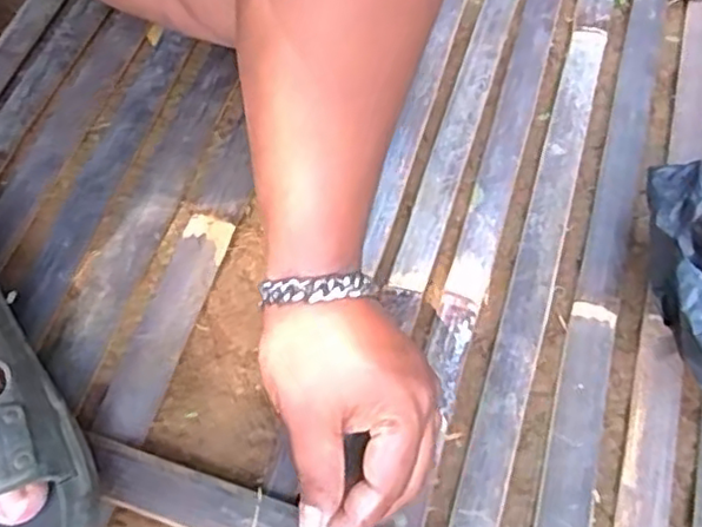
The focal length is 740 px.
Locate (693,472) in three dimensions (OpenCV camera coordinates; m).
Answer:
(0.188, 0.113, 0.415)

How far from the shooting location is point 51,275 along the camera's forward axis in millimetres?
488

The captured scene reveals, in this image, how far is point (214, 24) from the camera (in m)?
0.481

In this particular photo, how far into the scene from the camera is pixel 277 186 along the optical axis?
35.1 cm

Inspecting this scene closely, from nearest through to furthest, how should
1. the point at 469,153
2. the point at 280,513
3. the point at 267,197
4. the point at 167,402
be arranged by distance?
the point at 267,197 → the point at 280,513 → the point at 167,402 → the point at 469,153

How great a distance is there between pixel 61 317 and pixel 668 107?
0.443 metres

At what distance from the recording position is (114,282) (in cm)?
48.6

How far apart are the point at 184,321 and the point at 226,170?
0.382 feet

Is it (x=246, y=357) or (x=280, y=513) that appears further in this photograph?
(x=246, y=357)

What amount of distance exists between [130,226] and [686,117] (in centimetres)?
39.6

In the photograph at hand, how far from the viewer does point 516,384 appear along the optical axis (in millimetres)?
436

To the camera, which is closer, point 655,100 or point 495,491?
point 495,491

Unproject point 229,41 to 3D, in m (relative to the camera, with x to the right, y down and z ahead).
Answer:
(-0.083, -0.152, 0.494)

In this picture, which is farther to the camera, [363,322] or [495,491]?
[495,491]

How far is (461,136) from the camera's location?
0.515m

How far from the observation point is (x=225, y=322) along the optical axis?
0.478m

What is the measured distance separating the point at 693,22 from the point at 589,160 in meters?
0.153

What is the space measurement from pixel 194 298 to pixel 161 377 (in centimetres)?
5.4

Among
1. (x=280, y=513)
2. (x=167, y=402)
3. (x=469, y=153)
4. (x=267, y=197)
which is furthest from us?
(x=469, y=153)

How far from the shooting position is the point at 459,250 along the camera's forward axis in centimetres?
48.3

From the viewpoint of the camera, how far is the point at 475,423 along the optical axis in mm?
434

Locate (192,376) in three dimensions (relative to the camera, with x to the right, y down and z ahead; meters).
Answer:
(-0.098, 0.068, 0.466)

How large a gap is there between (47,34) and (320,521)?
443 mm
